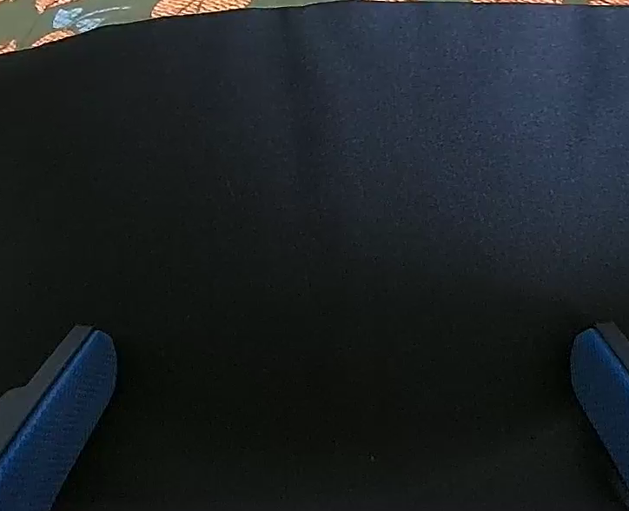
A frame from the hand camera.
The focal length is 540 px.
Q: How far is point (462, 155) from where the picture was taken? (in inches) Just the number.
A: 5
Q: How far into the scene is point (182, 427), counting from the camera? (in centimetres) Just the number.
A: 11
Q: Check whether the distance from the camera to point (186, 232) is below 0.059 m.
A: nope
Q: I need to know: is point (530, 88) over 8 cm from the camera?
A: yep
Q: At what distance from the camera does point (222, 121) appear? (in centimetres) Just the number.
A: 14
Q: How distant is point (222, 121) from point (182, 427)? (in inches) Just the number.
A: 3
